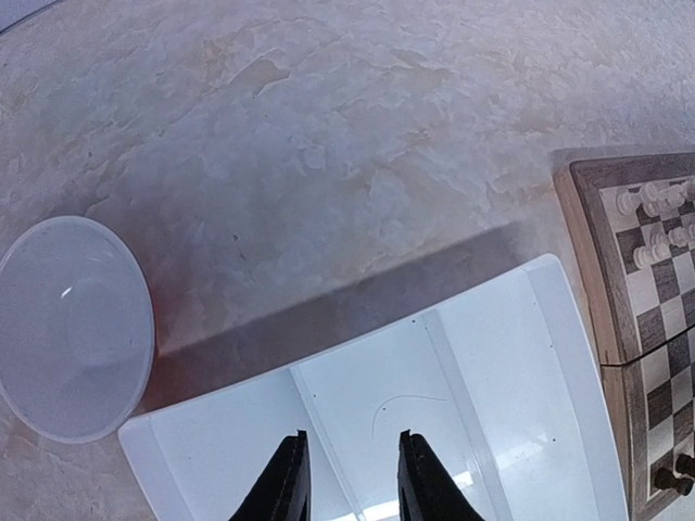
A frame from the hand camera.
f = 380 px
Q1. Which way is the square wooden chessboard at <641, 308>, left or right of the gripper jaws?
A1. Right.

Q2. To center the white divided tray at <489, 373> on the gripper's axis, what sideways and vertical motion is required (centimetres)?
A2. Right 8.7cm / down 7.4cm.

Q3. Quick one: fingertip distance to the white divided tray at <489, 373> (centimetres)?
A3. 15.5cm.

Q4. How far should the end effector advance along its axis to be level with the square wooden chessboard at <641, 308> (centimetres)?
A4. 11.3cm.

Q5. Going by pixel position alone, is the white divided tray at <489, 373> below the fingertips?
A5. No.

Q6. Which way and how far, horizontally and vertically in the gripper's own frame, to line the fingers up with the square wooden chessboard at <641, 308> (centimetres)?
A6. Right 20.4cm / down 3.7cm.

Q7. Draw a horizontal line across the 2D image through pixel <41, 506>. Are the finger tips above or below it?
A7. Above.

